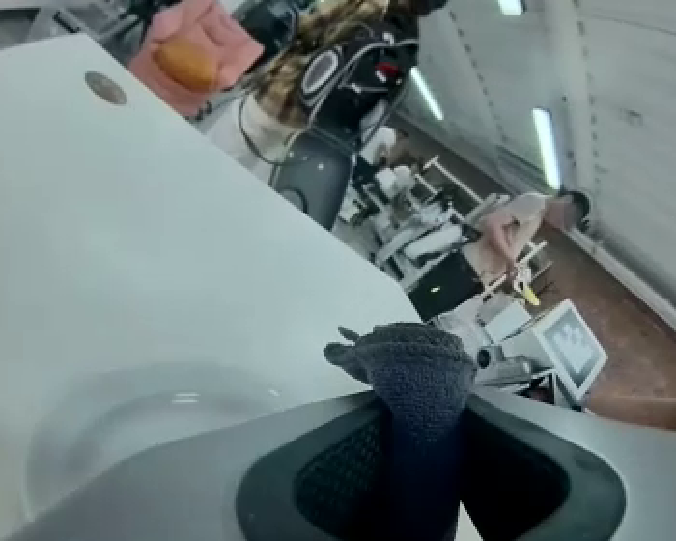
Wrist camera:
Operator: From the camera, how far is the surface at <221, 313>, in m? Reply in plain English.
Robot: The camera is separated from the surface at <221, 313> by 0.26 m.
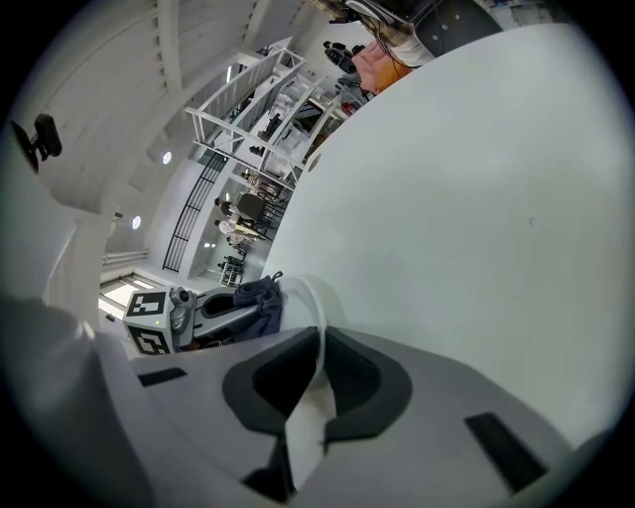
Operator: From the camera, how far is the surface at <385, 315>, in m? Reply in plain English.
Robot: The camera is separated from the surface at <385, 315> by 0.10 m.
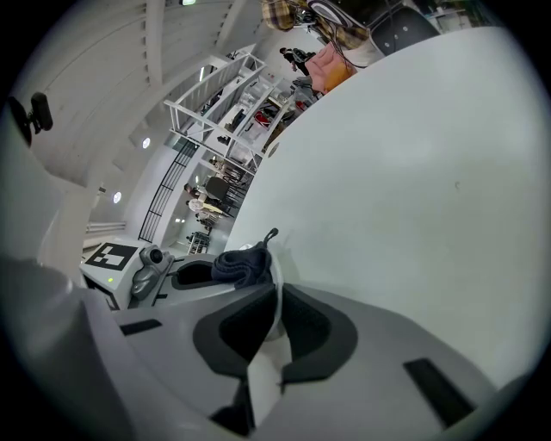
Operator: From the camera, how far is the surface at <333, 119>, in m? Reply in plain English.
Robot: The camera is separated from the surface at <333, 119> by 0.19 m.
